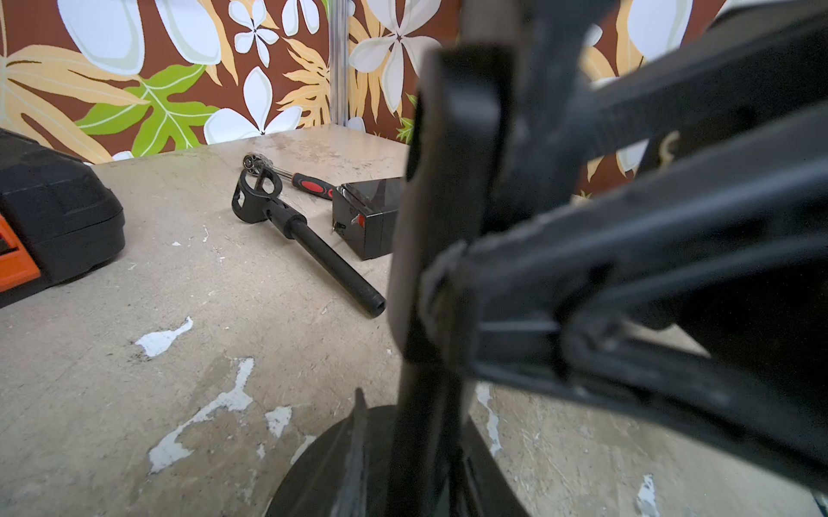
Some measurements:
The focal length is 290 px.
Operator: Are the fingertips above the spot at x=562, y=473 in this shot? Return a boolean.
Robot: True.
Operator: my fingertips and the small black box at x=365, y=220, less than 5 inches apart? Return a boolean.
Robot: false
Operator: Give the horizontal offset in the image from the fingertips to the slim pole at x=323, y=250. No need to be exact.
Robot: I'd say 0.07 metres left.
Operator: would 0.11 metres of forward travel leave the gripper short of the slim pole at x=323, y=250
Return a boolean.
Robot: true
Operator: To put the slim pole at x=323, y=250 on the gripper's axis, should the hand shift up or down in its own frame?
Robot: Move down.
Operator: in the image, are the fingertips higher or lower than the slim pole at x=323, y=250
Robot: In the image, the fingertips appear lower than the slim pole at x=323, y=250.
